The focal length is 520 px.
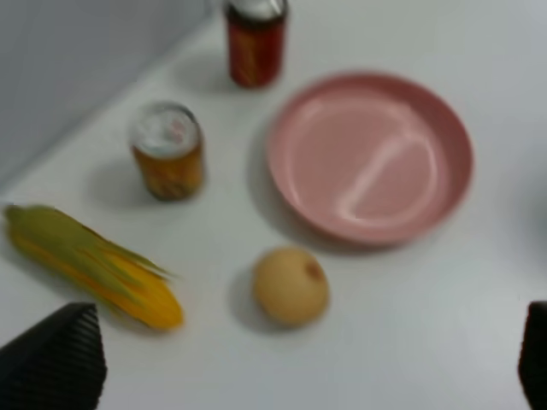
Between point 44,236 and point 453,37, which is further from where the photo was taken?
point 453,37

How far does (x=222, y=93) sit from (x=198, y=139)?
12.9 centimetres

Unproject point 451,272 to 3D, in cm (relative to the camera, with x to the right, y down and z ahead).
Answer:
(15.6, 6.1, 45.5)

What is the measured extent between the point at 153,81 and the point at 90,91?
65 millimetres

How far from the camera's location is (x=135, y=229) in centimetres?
46.7

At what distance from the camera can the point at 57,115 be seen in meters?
0.492

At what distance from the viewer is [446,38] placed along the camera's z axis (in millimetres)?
565

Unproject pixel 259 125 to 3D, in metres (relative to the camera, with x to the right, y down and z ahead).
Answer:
(-0.013, -0.077, 0.516)

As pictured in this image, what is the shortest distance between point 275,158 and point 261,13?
0.419 feet

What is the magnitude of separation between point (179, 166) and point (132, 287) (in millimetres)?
102

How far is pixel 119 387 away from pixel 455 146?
0.363m

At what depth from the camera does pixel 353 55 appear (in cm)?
55.5

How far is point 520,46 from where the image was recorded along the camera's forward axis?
22.12 inches

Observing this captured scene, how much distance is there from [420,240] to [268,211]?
0.139 m

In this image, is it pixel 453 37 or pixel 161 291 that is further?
pixel 453 37

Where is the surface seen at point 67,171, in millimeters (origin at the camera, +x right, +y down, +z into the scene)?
(-192, -29, 491)

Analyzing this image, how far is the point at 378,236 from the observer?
0.462 metres

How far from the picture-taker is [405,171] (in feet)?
1.607

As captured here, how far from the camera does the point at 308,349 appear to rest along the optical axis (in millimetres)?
423

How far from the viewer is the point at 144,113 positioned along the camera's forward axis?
41.4 centimetres
